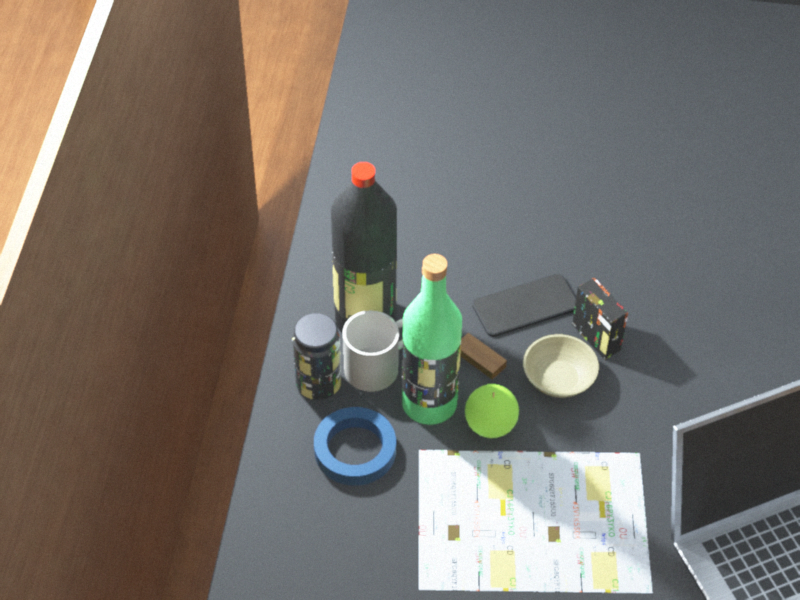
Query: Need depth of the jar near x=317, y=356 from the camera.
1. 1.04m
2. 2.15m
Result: 2
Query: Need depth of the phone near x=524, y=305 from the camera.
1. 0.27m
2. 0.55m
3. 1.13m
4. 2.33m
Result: 4
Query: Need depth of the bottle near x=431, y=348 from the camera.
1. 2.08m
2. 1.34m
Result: 1
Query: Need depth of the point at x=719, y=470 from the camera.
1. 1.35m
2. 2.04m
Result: 2
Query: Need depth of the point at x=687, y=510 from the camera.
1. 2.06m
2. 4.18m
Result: 1
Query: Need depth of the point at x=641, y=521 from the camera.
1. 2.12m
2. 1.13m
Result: 1
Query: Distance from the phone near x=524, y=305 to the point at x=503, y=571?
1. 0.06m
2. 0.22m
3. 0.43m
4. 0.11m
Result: 3
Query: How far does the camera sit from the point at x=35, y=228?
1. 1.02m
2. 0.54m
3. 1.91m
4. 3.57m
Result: 3
